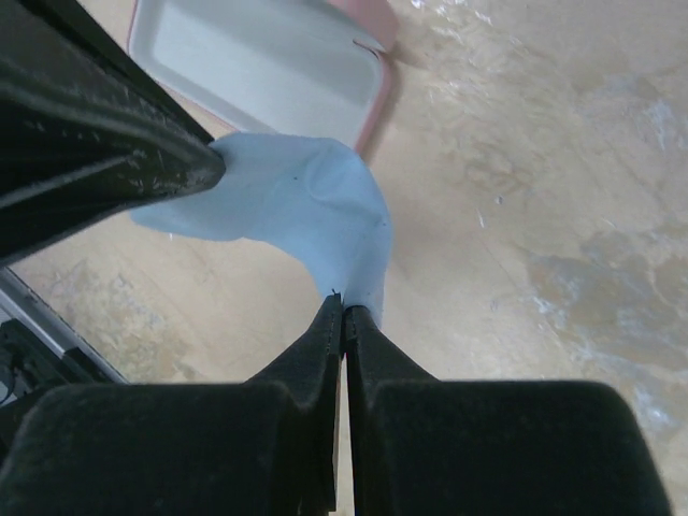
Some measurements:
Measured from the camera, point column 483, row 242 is 21.2 centimeters away.
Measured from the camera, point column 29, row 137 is 6.8 centimeters away.
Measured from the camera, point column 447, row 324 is 22.9 centimeters away.
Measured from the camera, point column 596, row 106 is 18.1 centimeters away.
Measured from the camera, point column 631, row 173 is 18.2 centimeters away.
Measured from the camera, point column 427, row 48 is 20.3 centimeters away.
